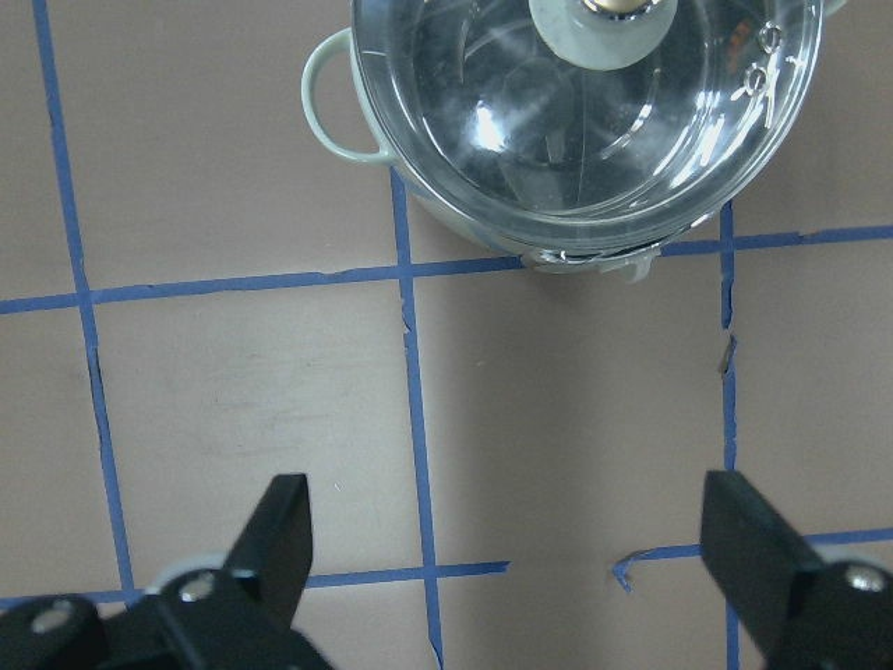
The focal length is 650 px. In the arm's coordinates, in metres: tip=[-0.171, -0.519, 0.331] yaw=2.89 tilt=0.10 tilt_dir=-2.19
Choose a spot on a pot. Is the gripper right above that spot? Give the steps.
Pot: at (572, 133)
Where the gripper would land: (467, 335)
Gap right in the picture ≈ 0.073 m
Gap up in the picture ≈ 0.139 m
Picture right, in the arm's axes = (cos(yaw), sin(yaw)) = (cos(2.89), sin(2.89)) = (-0.969, 0.249)
Picture up, in the arm's axes = (-sin(yaw), cos(yaw)) = (-0.249, -0.969)
Move = gap right × picture right + gap up × picture up = 0.073 × (-0.969, 0.249) + 0.139 × (-0.249, -0.969) = (-0.105, -0.117) m
New position = tip + move = (-0.171, -0.519) + (-0.105, -0.117) = (-0.276, -0.636) m
Distance to move = √((-0.105)² + (-0.117)²) = 0.157 m
Lined up (within 0.02 m)? 0.157 ≥ 0.02, so no
